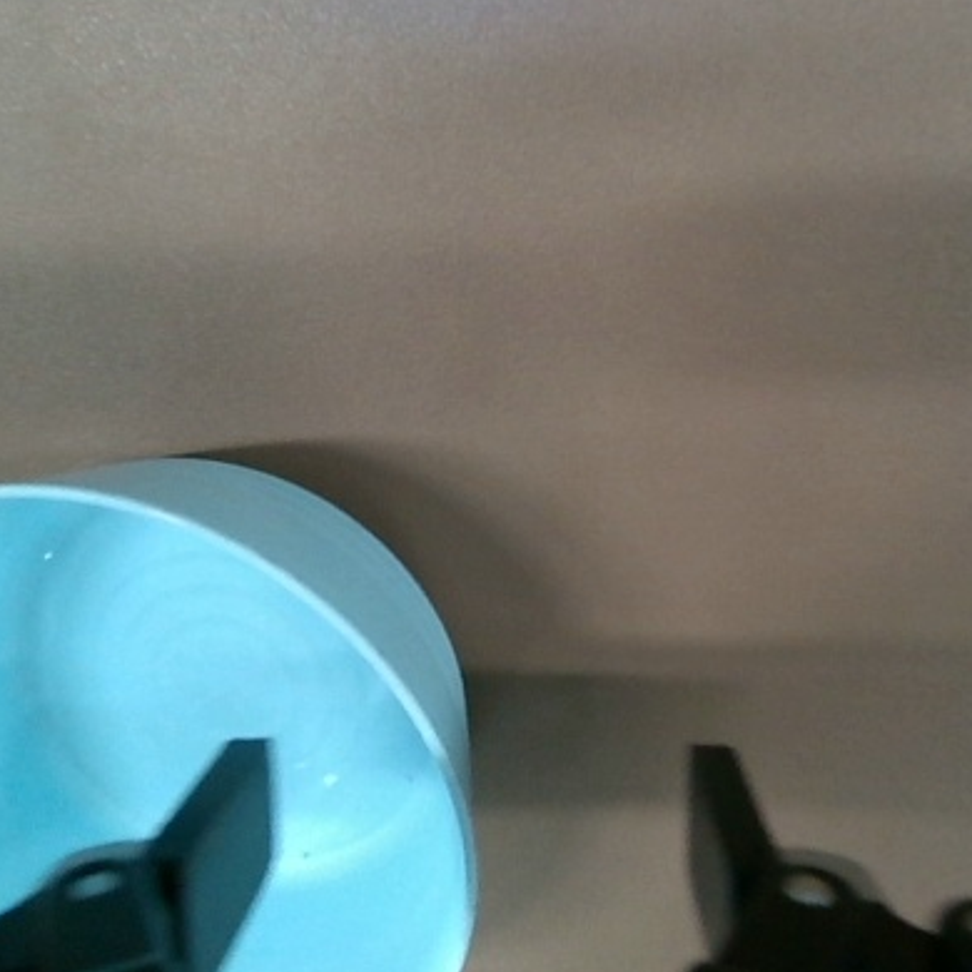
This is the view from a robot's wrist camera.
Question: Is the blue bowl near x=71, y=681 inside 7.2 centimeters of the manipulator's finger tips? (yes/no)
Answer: No.

